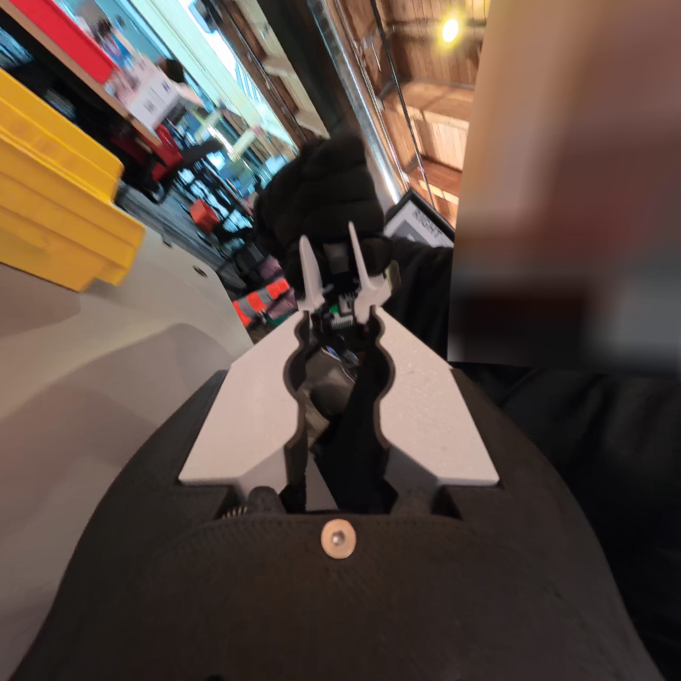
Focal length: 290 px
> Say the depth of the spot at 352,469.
38.2cm
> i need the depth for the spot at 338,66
324.9cm
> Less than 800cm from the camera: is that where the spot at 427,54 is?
yes
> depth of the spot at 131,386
25.9cm
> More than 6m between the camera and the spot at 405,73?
no
